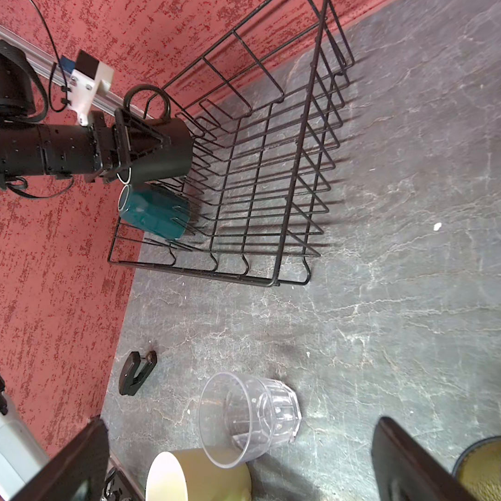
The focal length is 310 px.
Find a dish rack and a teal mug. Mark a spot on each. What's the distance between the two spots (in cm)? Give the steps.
Dish rack: at (263, 122), depth ~ 52.7 cm
Teal mug: at (153, 209), depth ~ 54.4 cm
Gap across the image ~ 23.3 cm
Depth gap = 54.4 - 52.7 = 1.7 cm
Distance = sqrt(gap across the image**2 + depth gap**2) = sqrt(23.3**2 + 1.7**2) = 23.4 cm
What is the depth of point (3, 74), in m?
0.330
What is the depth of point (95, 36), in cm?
59.7
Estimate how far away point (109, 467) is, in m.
0.635
